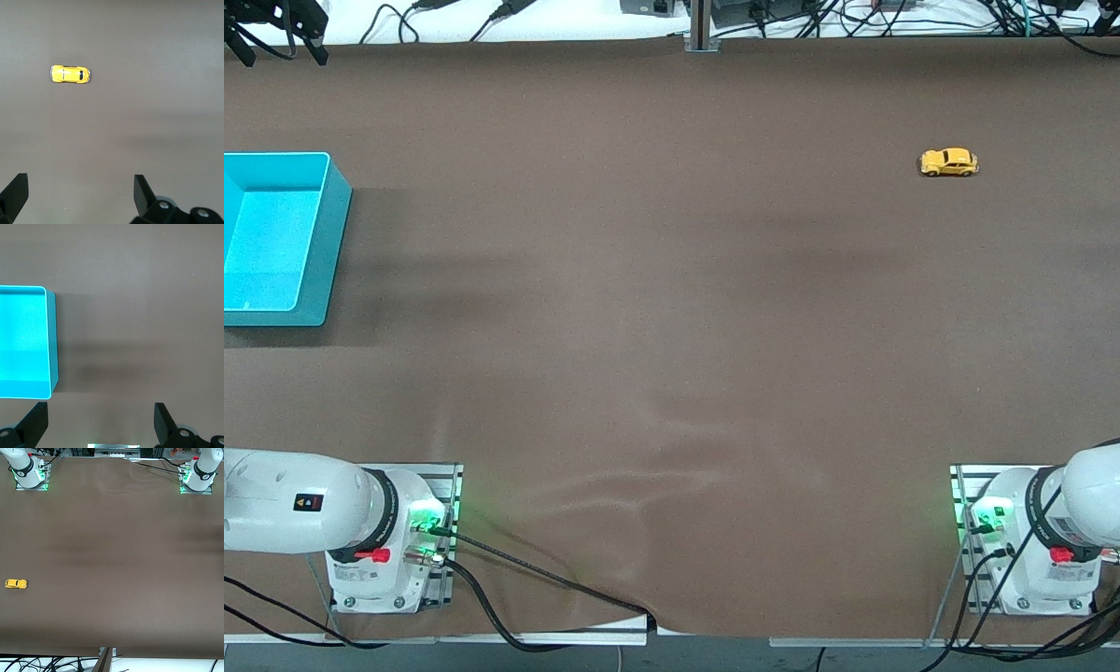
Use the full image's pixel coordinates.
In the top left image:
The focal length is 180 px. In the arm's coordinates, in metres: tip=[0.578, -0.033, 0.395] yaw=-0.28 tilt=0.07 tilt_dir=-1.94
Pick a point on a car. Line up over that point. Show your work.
Car: pixel (70, 74)
Where the gripper would land: (90, 108)
Gap right in the picture ≈ -0.052 m
Gap up in the picture ≈ 0.101 m
Picture right, in the arm's axes = (cos(yaw), sin(yaw)) = (cos(-0.28), sin(-0.28)) = (0.961, -0.276)
Picture up, in the arm's axes = (-sin(yaw), cos(yaw)) = (0.276, 0.961)
Move = gap right × picture right + gap up × picture up = -0.052 × (0.961, -0.276) + 0.101 × (0.276, 0.961) = (-0.022, 0.111) m
Goal = tip + move = (0.578, -0.033) + (-0.022, 0.111) = (0.556, 0.078) m
Length of the move = √((-0.022)² + 0.111²) = 0.113 m
Already lined up (within 0.02 m)? 0.113 ≥ 0.02, so no
